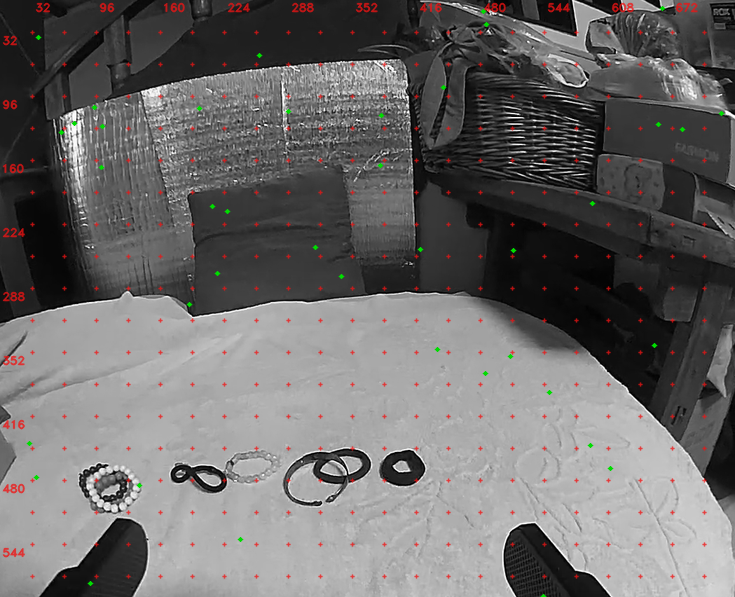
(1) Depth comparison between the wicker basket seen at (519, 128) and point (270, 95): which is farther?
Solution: I'd go with point (270, 95).
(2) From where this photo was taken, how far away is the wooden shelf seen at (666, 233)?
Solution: 17.7 inches from the camera.
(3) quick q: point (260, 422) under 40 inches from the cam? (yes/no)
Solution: Yes
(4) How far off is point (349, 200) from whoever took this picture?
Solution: Maybe 45.7 inches.
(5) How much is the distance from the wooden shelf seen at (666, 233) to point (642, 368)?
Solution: Straight line: 16.1 inches.
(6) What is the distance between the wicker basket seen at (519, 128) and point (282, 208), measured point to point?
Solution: approx 23.4 inches
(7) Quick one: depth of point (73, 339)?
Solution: It's roughly 27.0 inches from the lens.
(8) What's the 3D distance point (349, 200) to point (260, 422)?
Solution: Looks like 31.3 inches.
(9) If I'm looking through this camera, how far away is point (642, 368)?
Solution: The depth is 29.3 inches.
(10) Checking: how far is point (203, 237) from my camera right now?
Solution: Close to 40.8 inches.
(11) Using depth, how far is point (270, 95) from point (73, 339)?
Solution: Straight line: 30.2 inches.
